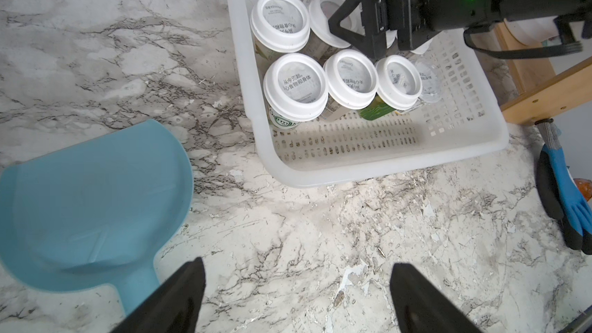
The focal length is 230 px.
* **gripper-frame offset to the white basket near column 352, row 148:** right by 83 millimetres; down by 77 millimetres; forward by 243 millimetres
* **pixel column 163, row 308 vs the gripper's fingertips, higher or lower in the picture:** lower
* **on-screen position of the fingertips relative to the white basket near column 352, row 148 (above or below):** below
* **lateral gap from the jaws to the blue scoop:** left by 193 millimetres
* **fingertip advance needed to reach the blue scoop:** 107 millimetres
